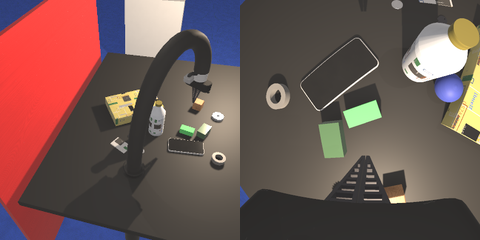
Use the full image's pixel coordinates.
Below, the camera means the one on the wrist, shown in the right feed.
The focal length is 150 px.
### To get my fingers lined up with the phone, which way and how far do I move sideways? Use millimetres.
61mm to the left

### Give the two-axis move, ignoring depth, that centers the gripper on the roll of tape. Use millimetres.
220mm to the left / 60mm up

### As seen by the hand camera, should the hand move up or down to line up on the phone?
up

